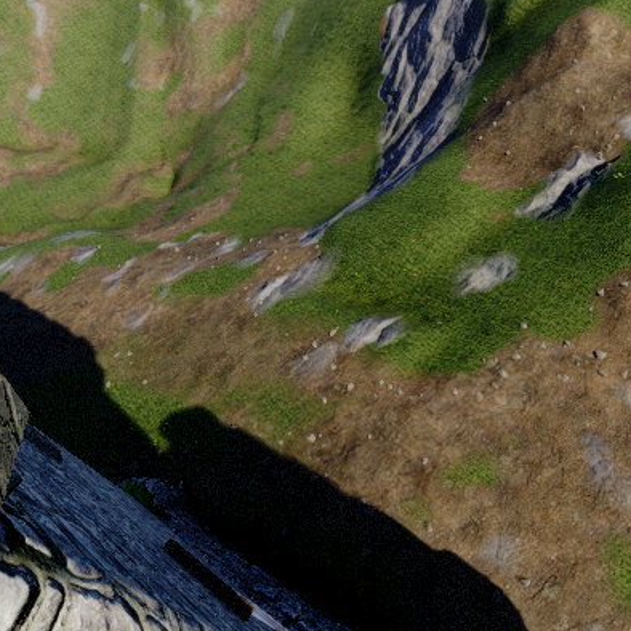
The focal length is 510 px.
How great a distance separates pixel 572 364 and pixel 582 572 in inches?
243

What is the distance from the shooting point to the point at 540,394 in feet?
54.0

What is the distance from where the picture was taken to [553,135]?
23.7m

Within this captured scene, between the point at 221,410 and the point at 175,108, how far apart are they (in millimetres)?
42314

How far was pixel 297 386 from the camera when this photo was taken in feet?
67.2

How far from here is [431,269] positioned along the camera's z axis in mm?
22708

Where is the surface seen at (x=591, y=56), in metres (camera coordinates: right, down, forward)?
(13.57, -12.75, 23.86)

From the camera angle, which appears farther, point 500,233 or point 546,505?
point 500,233

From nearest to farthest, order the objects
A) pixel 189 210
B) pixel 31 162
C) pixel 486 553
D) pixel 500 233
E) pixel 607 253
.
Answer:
pixel 486 553 < pixel 607 253 < pixel 500 233 < pixel 189 210 < pixel 31 162

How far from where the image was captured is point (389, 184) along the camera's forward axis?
95.7 feet

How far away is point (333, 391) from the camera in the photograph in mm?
19561

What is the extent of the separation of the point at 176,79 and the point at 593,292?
165ft

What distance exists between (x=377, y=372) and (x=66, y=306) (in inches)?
824

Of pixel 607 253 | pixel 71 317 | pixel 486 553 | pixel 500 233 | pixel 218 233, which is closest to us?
pixel 486 553

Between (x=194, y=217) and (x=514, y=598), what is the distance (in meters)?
31.7

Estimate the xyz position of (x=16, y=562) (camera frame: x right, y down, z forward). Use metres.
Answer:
(-1.53, 1.25, 2.79)

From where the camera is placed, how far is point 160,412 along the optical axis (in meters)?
22.7

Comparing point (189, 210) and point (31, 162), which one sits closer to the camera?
point (189, 210)

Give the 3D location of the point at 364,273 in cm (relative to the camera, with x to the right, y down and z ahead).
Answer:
(238, -215, 2455)

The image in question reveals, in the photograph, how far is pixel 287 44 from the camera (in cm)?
4858

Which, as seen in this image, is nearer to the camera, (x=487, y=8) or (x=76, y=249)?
(x=487, y=8)

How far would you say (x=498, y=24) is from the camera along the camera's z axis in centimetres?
2959

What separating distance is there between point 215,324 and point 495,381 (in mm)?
13860
